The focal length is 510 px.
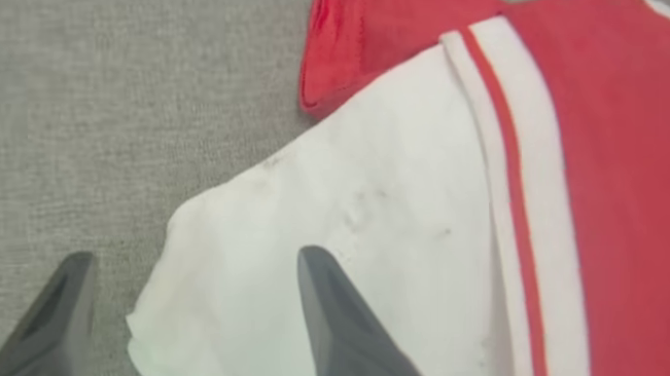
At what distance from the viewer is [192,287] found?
5.48 inches

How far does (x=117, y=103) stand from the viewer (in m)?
0.16

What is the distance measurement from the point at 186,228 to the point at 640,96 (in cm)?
13.2

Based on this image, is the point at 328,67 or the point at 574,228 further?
the point at 328,67

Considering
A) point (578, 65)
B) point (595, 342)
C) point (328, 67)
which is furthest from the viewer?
point (328, 67)

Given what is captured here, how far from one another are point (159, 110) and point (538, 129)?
11.1 centimetres

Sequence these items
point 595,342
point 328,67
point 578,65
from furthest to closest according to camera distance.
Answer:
point 328,67 → point 578,65 → point 595,342

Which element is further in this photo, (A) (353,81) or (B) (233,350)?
(A) (353,81)

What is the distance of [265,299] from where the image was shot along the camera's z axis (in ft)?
0.47

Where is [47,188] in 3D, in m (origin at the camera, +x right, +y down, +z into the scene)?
(-0.089, -0.001, 0.143)

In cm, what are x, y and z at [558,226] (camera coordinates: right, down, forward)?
(5.4, 1.0, 13.9)

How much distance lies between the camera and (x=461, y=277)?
0.14m

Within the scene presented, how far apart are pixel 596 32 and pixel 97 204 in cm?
15.5

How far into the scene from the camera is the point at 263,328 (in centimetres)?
14.1

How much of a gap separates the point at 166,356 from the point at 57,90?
9.5cm

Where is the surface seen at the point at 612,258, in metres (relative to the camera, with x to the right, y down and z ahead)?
(0.067, 0.018, 0.138)

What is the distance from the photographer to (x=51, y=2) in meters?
0.17

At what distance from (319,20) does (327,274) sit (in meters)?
0.12

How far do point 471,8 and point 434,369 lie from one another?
0.350ft

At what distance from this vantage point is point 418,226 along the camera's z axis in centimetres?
14.0

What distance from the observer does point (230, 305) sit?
0.461 ft

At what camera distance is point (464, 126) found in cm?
14.4

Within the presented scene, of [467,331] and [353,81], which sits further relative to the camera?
[353,81]
